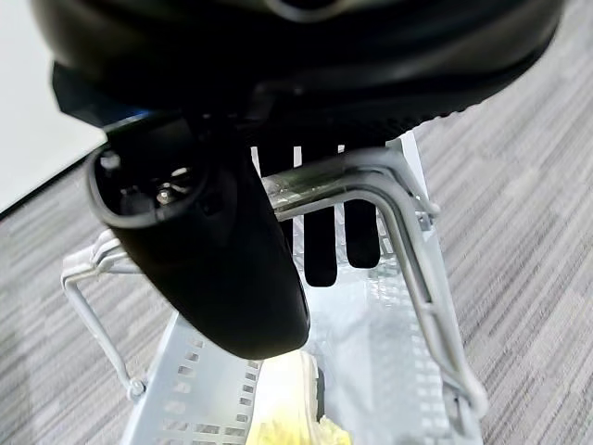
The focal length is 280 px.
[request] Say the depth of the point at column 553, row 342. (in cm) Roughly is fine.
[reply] 52 centimeters
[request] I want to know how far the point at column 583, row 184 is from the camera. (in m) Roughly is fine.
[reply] 0.69 meters
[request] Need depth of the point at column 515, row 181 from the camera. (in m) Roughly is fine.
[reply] 0.76 meters
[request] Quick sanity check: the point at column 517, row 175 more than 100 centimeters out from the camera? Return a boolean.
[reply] false
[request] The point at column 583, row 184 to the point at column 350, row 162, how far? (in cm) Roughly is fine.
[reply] 94 centimeters
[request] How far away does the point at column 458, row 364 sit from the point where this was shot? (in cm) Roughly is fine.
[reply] 11 centimeters
